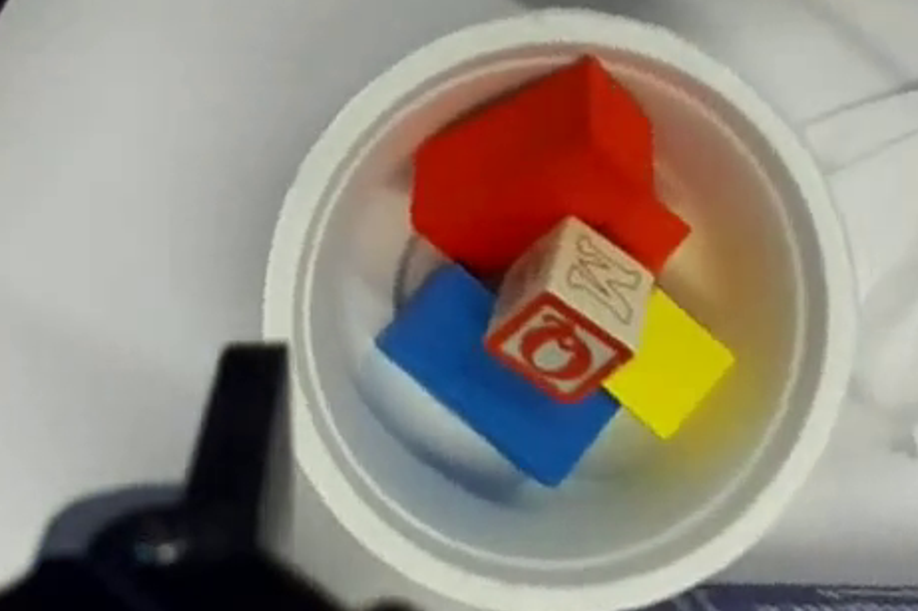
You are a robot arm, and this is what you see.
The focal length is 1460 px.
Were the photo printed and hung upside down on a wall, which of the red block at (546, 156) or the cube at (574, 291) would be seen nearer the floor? the red block
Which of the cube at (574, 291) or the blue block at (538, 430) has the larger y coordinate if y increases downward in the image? the blue block
